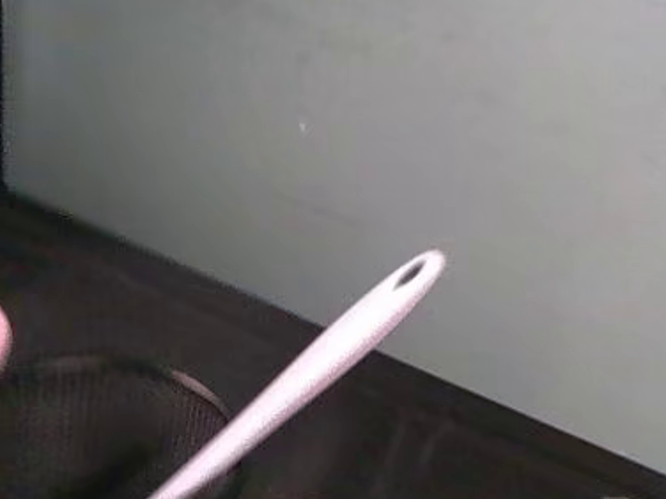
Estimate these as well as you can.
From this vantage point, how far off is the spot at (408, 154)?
Roughly 75.8 centimetres
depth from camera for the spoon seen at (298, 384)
Roughly 21.2 centimetres
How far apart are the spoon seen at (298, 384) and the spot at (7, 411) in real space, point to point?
Roughly 10.0 centimetres
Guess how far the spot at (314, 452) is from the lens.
Roughly 38.6 centimetres
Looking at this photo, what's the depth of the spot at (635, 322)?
Roughly 71.0 centimetres
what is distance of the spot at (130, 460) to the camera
Roughly 26.3 centimetres
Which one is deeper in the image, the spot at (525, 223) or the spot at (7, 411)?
The spot at (525, 223)
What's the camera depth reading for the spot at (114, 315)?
Roughly 45.9 centimetres
